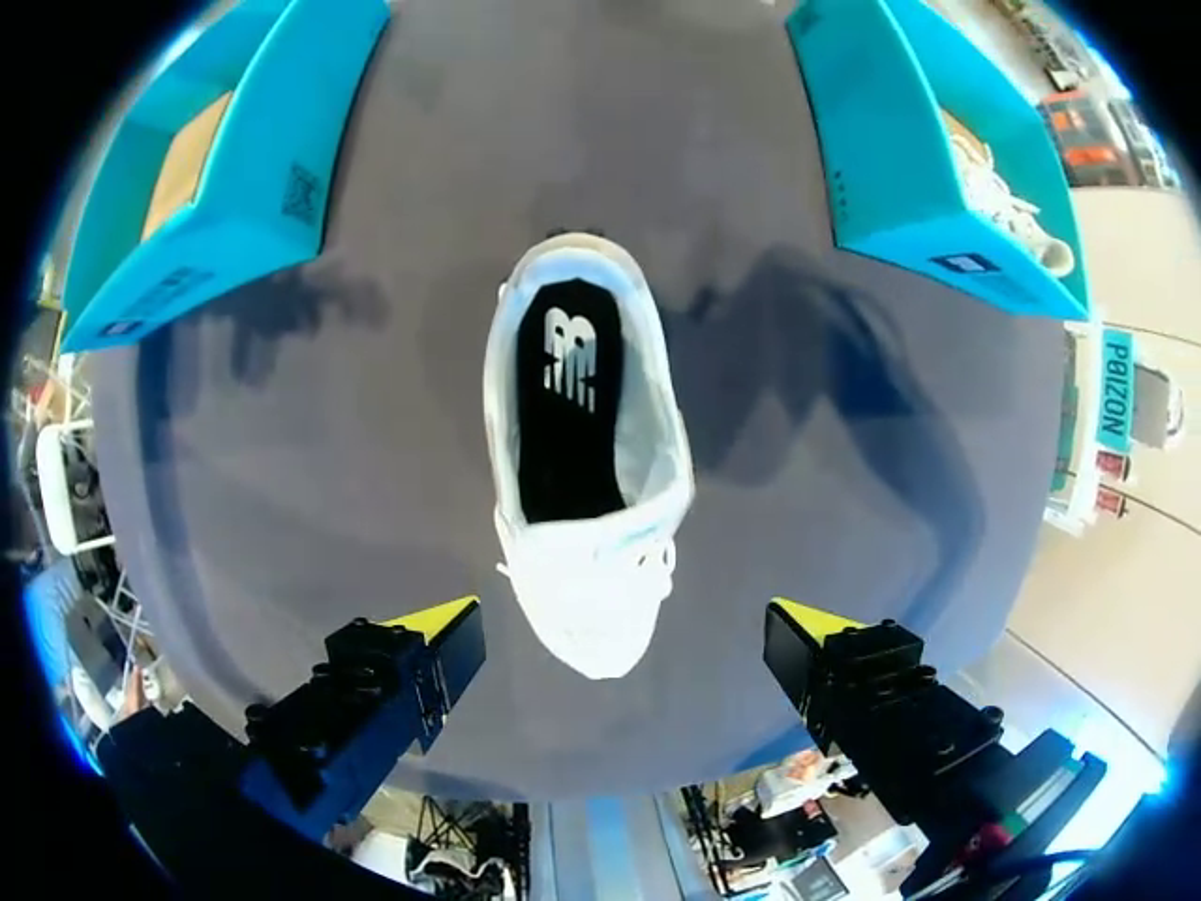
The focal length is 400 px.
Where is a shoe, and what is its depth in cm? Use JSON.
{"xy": [590, 455], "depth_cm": 24.0}
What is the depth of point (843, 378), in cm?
29.0
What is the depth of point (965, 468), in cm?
34.9
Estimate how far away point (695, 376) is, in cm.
27.1
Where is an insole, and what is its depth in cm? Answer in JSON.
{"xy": [569, 333], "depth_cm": 20.8}
